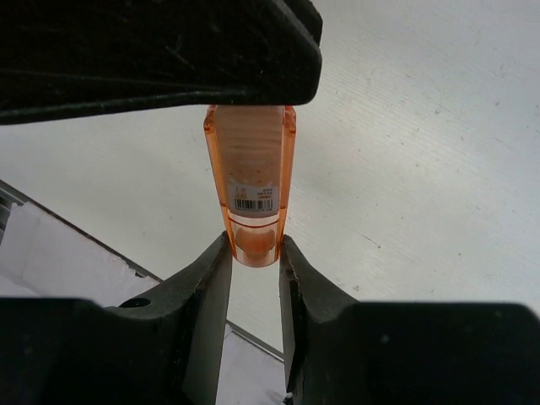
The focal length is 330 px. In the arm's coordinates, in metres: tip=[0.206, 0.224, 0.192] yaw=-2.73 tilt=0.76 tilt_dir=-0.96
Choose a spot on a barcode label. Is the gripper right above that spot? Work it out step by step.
Barcode label: pixel (256, 206)
Where the gripper would land: (256, 244)
Offset right in the picture ≈ 0.006 m
Offset up in the picture ≈ 0.022 m
Picture right, in the arm's axes = (cos(yaw), sin(yaw)) = (cos(-2.73), sin(-2.73)) = (-0.916, -0.400)
Picture up, in the arm's axes = (-sin(yaw), cos(yaw)) = (0.400, -0.916)
Move = offset right · picture right + offset up · picture up = 0.006 · (-0.916, -0.400) + 0.022 · (0.400, -0.916) = (0.003, -0.023) m
Goal = tip + move = (0.206, 0.224) + (0.003, -0.023) = (0.209, 0.201) m
Distance to move = √(0.003² + (-0.023)²) = 0.023 m
Lined up (within 0.02 m)? 0.023 ≥ 0.02, so no
